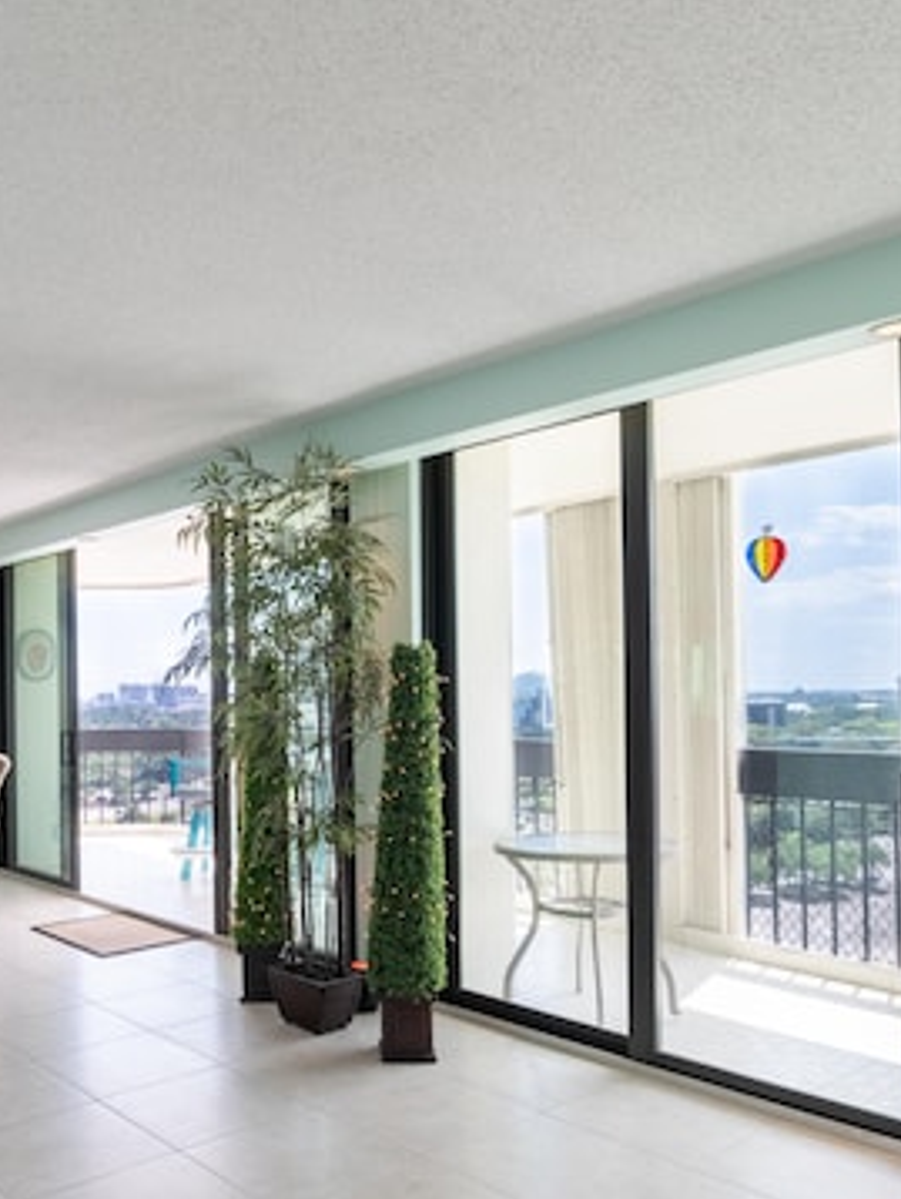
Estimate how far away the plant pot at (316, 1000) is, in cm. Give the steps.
Edge pixels: (271, 995), (361, 995)
True span ≈ 36.0 cm
Span in pixels = 361 - 271 = 90 px
Focal length ≈ 1090 px
Depth = focal length × true span / span in pixels = 1090 × 36.0 / 90 = 436.0 cm
